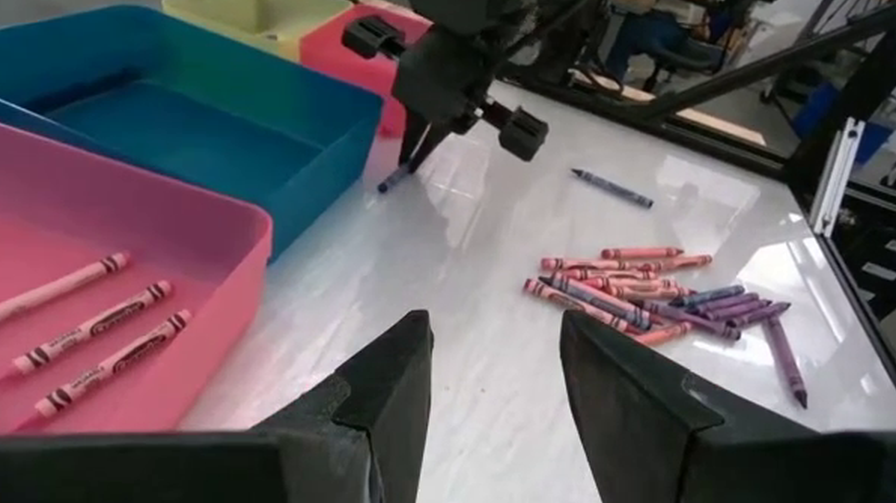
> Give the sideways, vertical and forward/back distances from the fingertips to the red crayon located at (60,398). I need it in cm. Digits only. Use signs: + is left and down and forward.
[19.1, 8.5, 8.9]
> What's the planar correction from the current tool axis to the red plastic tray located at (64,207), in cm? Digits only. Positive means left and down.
[24.8, 2.1]
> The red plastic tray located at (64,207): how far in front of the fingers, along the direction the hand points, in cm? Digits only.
18.9
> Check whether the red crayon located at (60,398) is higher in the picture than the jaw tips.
no
